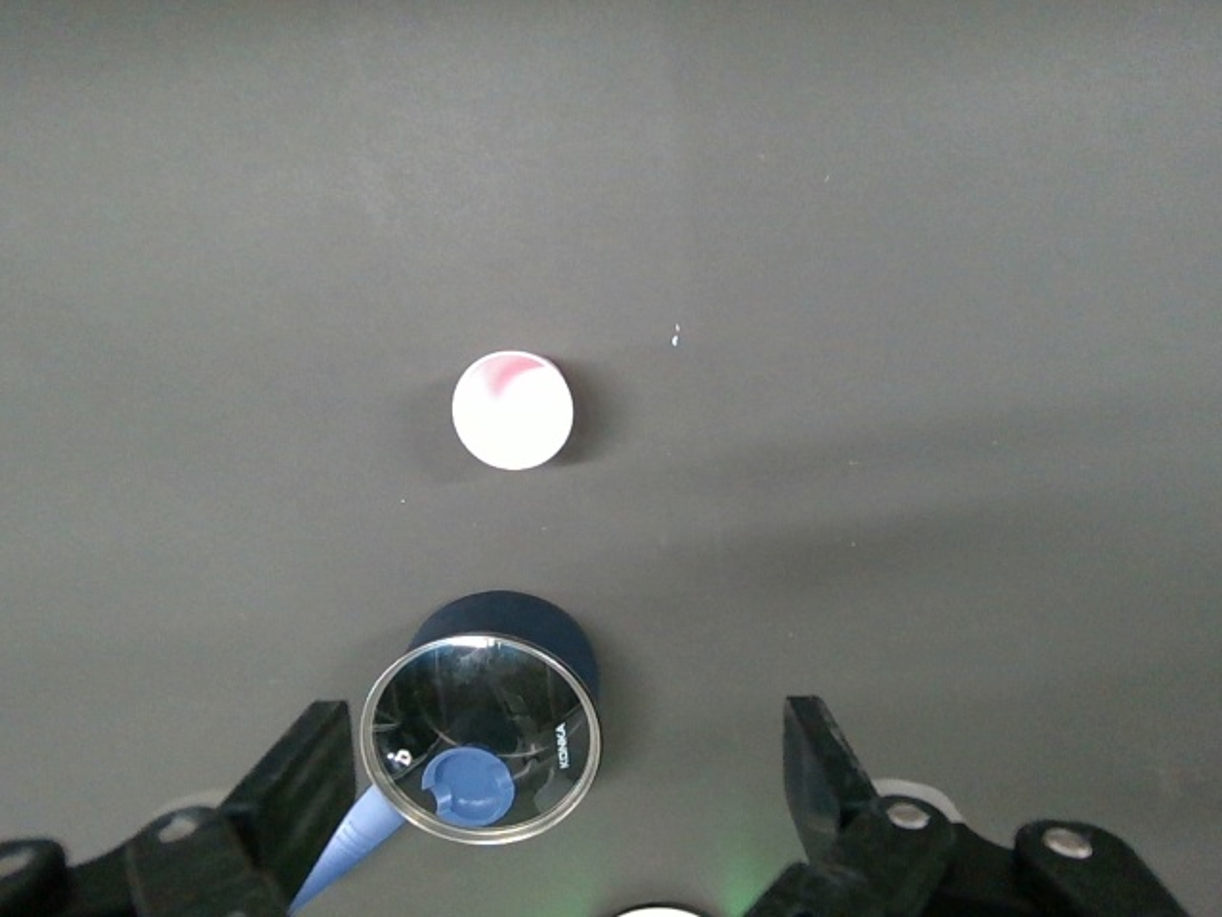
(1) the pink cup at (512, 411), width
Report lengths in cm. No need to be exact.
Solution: 8
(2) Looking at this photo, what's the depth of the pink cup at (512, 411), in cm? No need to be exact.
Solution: 48
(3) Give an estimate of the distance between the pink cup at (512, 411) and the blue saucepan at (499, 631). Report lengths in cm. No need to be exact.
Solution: 15
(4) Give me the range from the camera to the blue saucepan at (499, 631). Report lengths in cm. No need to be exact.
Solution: 51
